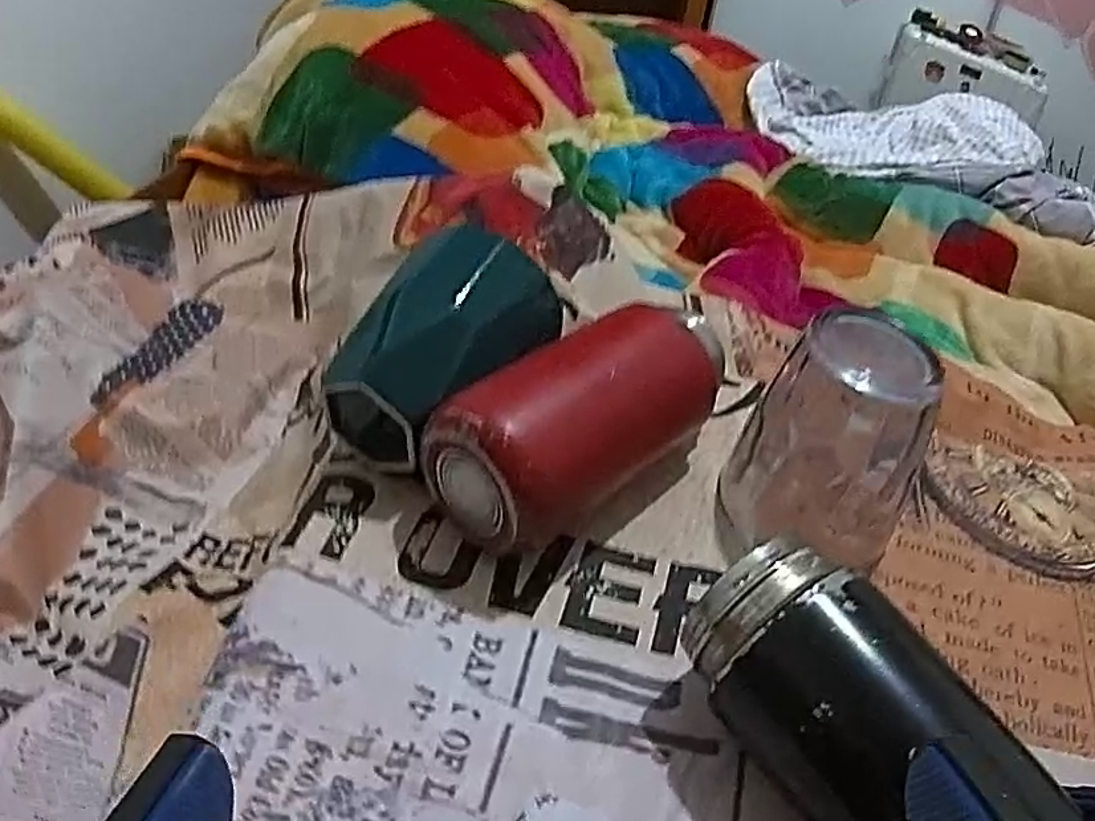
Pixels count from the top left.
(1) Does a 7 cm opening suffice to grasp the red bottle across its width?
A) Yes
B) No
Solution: A)
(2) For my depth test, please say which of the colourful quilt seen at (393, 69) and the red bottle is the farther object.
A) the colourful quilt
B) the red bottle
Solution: A)
